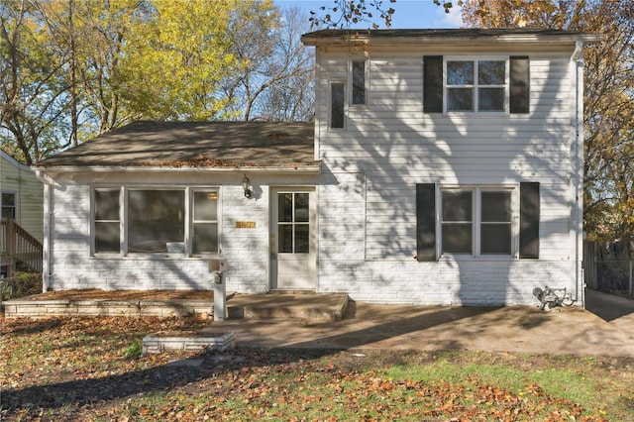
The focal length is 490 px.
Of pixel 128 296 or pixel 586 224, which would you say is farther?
pixel 586 224

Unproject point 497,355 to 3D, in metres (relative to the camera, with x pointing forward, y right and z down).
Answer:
(7.00, 2.58, 2.06)

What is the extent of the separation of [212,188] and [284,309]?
11.1ft

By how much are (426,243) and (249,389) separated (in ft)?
19.9

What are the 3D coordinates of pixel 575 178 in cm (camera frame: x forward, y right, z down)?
(1038, 547, -68)

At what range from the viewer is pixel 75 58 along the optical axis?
2159cm

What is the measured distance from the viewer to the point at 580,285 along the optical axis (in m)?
10.4

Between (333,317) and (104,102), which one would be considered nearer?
(333,317)

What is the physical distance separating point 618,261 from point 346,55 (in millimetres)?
9827

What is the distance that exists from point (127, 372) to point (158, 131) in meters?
9.03

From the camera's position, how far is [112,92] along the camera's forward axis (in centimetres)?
2406

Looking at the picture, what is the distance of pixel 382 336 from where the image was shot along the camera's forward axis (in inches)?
316

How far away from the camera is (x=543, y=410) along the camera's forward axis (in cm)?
501

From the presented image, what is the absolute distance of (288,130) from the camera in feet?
44.3

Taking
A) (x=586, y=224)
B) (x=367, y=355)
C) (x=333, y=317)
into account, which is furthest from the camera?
(x=586, y=224)

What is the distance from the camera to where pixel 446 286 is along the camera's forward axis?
10.6 meters

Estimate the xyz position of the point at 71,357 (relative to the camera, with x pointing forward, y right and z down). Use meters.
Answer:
(6.94, -3.47, 2.07)

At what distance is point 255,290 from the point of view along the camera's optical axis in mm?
10773

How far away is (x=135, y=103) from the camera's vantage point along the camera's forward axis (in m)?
23.7

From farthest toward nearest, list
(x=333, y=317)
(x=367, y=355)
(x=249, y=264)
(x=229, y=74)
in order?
(x=229, y=74) > (x=249, y=264) > (x=333, y=317) > (x=367, y=355)

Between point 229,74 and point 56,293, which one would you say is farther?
point 229,74

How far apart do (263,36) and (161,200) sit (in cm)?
1943

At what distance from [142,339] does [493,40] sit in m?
8.90
